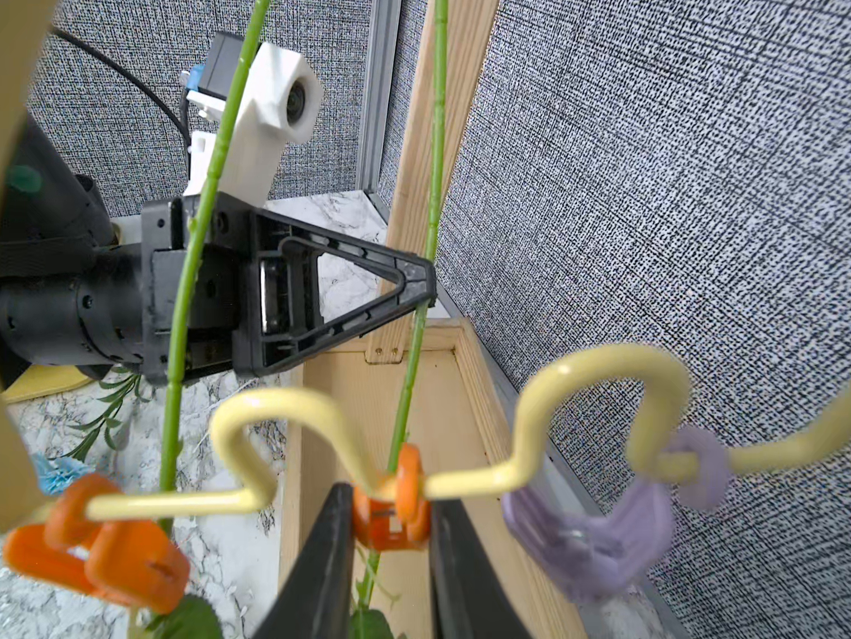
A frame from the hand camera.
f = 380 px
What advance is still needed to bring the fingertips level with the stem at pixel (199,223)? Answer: Close to 61 mm.
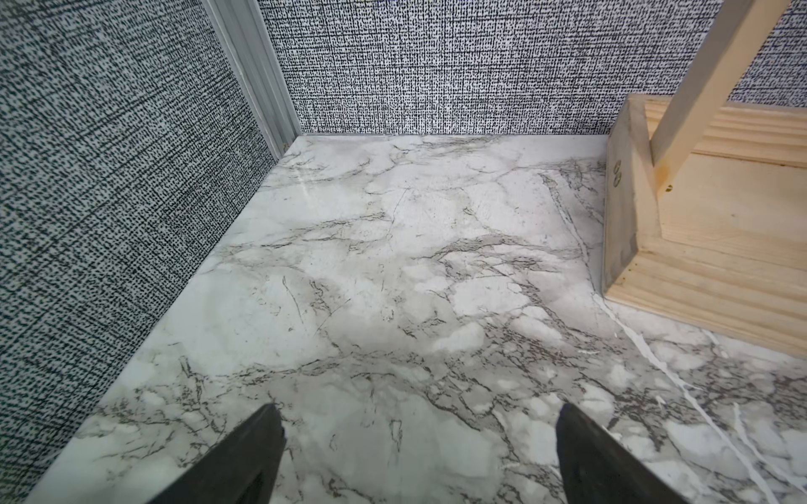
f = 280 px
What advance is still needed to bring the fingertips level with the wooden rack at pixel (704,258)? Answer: Close to 88 mm.
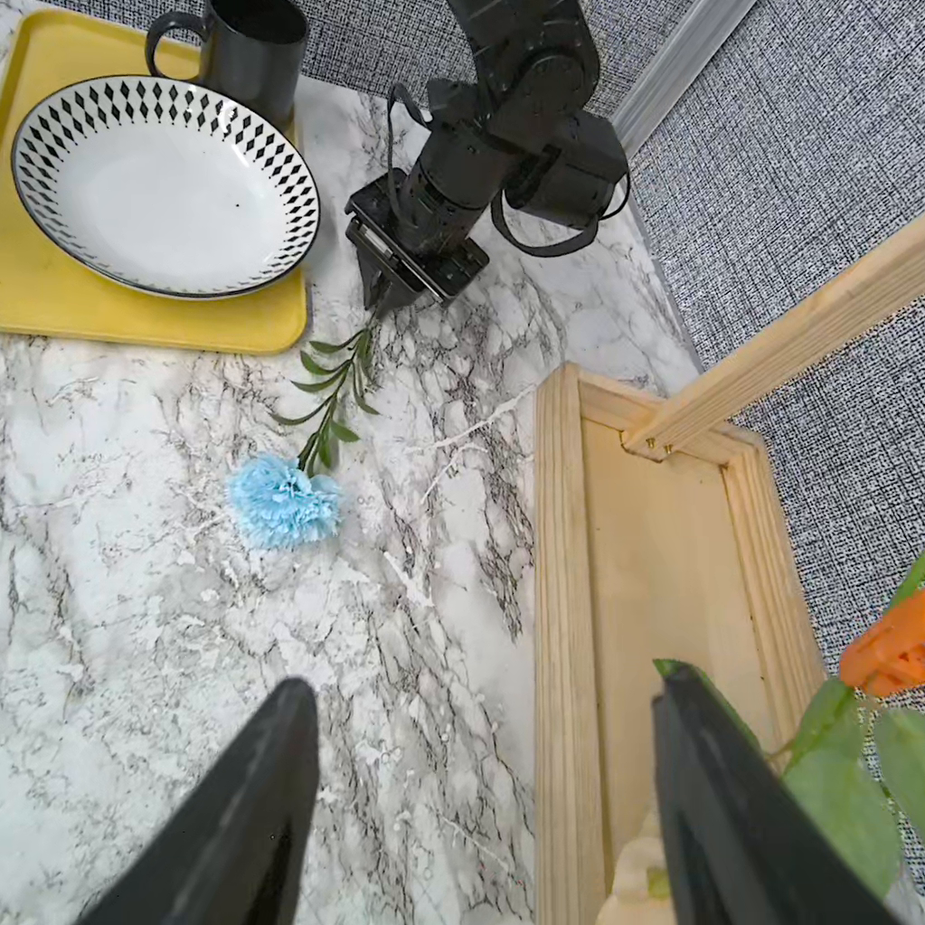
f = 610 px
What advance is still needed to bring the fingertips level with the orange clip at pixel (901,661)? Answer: Close to 91 mm.
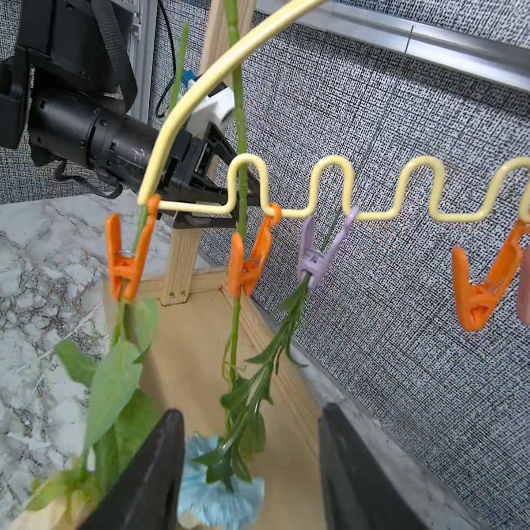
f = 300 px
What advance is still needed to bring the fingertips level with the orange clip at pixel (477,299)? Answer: Close to 93 mm.
